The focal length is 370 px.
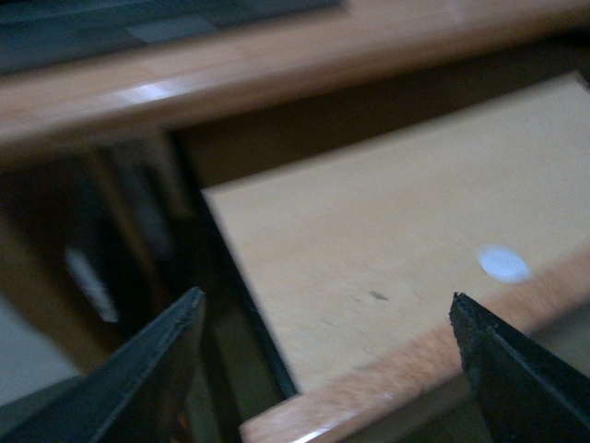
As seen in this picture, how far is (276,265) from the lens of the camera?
0.220 metres

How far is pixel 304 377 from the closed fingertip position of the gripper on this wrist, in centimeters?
8.1

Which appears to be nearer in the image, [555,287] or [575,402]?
[575,402]

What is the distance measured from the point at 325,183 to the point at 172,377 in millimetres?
205

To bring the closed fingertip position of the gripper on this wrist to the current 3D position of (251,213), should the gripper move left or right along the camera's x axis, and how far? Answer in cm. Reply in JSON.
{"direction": "left", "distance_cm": 3.8}

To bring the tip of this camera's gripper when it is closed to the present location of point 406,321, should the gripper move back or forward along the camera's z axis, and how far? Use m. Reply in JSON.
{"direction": "forward", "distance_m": 0.086}

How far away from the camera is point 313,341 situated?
0.599 feet

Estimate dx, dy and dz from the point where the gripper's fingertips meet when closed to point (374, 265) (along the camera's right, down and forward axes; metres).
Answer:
(0.038, 0.001, 0.116)

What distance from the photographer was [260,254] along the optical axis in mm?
226

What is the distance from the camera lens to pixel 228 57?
251mm

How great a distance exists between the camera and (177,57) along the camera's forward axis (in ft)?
0.823

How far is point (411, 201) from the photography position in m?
0.256

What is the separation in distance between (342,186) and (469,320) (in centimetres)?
18.2

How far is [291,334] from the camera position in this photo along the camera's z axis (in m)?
0.187

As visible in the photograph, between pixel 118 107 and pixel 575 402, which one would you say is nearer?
pixel 575 402

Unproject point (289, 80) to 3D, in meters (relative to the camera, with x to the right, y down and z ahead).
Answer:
(-0.004, -0.097, 0.243)

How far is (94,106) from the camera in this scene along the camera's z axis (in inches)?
8.45

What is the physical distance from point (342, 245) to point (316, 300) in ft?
0.142

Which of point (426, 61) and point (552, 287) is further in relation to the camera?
point (426, 61)

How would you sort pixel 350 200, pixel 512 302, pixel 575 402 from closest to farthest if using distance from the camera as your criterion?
pixel 575 402 → pixel 512 302 → pixel 350 200

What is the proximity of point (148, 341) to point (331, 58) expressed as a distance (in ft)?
0.754

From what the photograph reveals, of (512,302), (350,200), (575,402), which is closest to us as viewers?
(575,402)

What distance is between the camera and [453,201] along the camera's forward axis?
0.840ft

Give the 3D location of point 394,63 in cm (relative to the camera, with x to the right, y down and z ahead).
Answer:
(7.3, -12.0, 27.0)

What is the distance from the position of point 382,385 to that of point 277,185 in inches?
6.07

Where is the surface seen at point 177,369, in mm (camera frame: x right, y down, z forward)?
(-27, 32, 83)

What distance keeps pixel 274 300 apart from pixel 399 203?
114 millimetres
